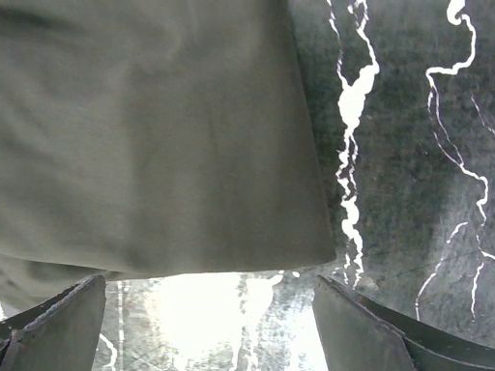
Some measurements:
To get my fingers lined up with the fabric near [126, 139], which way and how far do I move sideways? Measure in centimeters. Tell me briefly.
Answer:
Roughly 3.7cm left for the fabric near [126, 139].
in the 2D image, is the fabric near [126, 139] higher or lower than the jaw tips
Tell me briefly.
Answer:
The fabric near [126, 139] is higher in the 2D image.
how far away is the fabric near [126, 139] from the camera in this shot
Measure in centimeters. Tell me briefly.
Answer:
17.6cm or so.
